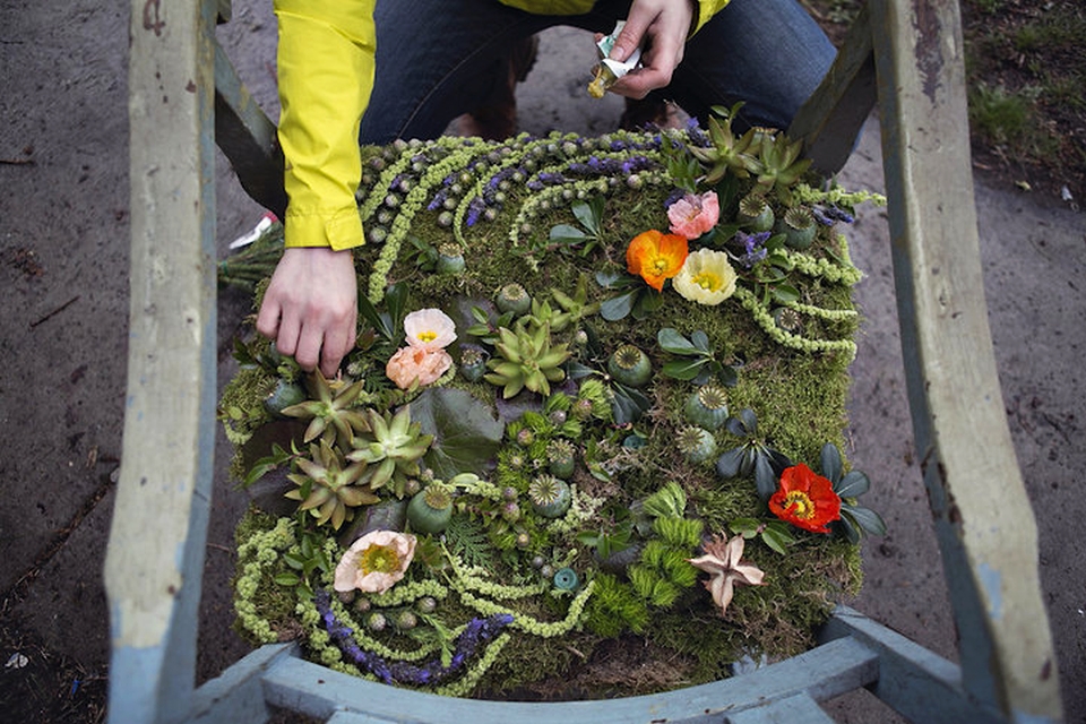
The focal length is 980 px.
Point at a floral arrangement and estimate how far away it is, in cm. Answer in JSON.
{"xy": [565, 421], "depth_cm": 72.4}
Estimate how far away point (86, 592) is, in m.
1.048
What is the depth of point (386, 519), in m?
0.698
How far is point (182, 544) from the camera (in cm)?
54.5
